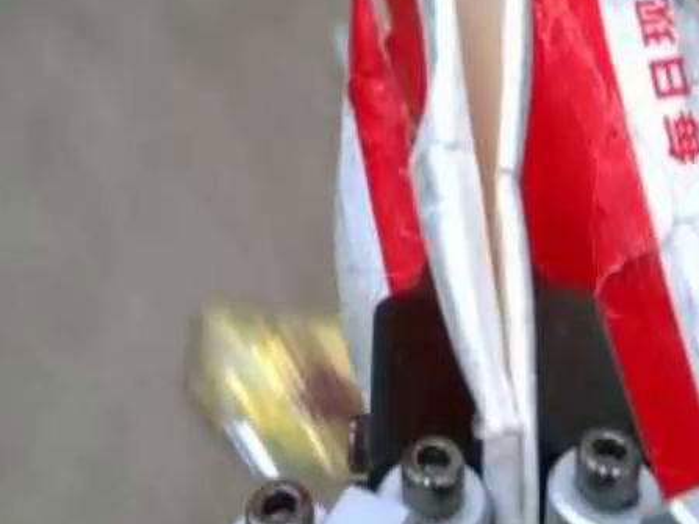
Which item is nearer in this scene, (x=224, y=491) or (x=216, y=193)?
(x=224, y=491)

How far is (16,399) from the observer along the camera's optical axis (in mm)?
588

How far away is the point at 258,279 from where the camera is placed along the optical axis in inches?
23.96

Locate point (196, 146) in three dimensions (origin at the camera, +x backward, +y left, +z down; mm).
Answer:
(-706, 138, -79)

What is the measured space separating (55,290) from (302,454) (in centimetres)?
25.9

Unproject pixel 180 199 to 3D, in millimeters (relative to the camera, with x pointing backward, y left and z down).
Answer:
(-672, 144, -40)

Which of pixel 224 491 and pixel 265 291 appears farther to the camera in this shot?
pixel 265 291

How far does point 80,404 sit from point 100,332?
50 millimetres

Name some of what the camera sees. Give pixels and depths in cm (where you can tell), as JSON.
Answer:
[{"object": "gold-brown wrapper", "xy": [276, 379], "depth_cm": 53.3}, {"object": "red-and-white packet", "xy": [571, 169]}]

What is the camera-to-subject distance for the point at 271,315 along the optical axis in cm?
58.7

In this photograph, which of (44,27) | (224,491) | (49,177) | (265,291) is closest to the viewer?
(224,491)

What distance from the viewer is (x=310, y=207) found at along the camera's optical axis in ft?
2.10

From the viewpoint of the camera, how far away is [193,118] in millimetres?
729

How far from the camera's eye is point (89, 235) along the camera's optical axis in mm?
668

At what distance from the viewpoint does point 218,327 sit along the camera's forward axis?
557mm

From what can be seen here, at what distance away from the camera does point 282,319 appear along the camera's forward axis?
553 millimetres

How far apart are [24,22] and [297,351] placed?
1.714 ft

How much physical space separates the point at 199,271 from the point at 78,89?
0.26 meters
